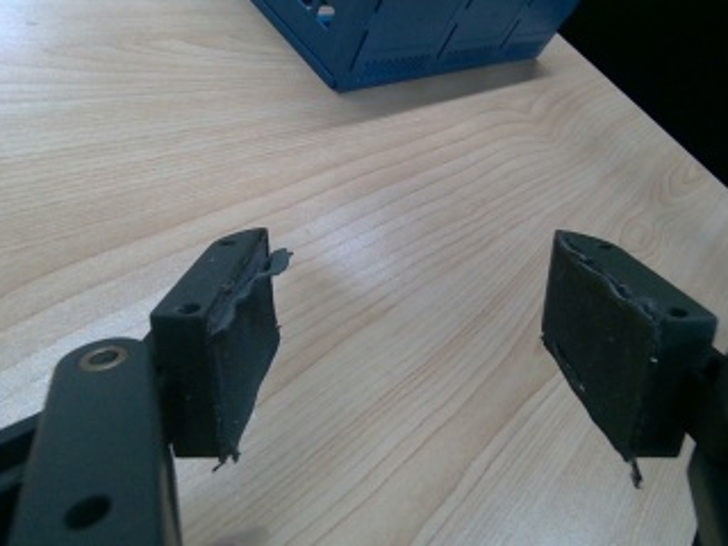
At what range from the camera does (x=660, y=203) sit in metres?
0.373

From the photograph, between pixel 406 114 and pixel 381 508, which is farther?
pixel 406 114

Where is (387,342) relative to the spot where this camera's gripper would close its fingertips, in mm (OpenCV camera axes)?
(-3, 21, 88)

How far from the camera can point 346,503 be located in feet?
0.522

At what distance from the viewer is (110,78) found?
22.4 centimetres

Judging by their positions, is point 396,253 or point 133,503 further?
point 396,253

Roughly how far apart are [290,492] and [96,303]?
0.088 metres

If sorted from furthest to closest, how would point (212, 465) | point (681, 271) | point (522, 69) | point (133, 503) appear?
point (522, 69) > point (681, 271) > point (212, 465) > point (133, 503)

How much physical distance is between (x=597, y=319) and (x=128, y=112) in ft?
0.683

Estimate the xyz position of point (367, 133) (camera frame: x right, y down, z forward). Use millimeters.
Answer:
(2, -78, 276)

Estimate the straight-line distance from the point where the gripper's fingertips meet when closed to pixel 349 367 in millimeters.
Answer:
82

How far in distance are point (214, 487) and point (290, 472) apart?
23 millimetres

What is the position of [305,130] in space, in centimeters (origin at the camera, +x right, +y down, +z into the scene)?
(-3.0, -7.3, 25.6)

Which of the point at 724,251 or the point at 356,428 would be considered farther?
the point at 724,251

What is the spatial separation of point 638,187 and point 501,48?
0.150m

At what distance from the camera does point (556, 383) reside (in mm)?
224

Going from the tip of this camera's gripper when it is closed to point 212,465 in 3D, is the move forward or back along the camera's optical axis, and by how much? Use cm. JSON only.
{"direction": "forward", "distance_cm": 3.8}

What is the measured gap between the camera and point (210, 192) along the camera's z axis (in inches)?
8.23

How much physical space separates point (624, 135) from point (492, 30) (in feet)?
0.531

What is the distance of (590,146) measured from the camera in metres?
0.379

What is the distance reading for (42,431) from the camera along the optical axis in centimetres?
6.1

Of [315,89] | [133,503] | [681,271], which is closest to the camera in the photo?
[133,503]

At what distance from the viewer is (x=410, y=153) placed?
11.05 inches

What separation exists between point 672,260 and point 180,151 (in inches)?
12.40

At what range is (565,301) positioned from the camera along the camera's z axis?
9.9 centimetres

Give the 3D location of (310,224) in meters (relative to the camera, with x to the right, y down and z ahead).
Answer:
(-0.023, -0.022, 0.221)

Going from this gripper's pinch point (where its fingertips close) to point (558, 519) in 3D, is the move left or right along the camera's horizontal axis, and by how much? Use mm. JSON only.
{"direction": "right", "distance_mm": 61}
